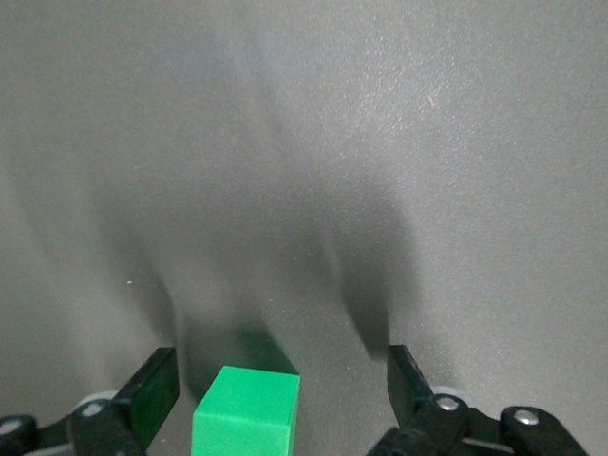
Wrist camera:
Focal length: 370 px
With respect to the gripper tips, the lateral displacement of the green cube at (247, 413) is 1 centimetre to the left.
